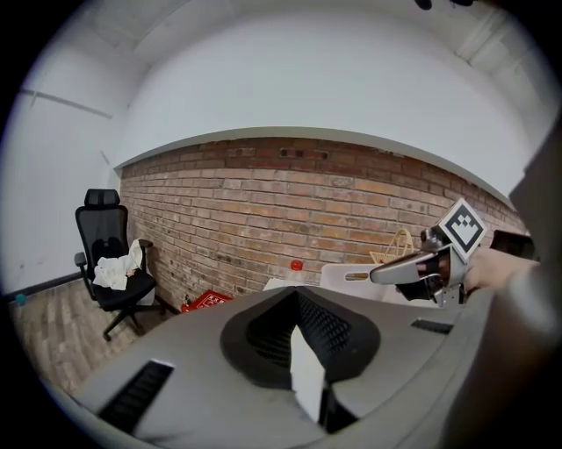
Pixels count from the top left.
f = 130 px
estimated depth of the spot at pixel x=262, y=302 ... 8.0 cm
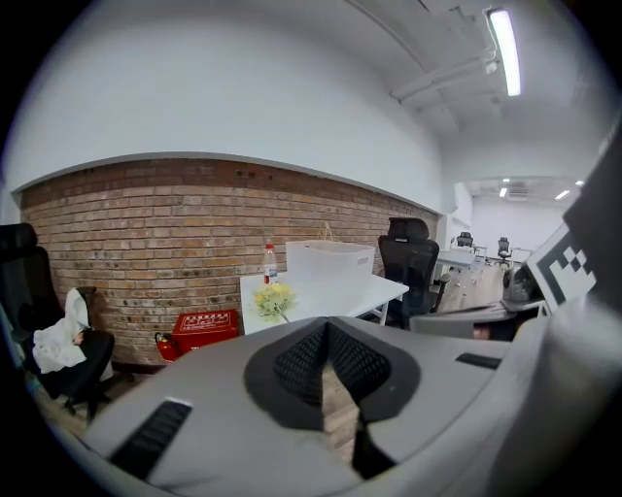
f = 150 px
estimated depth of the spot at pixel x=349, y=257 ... 44.9 cm
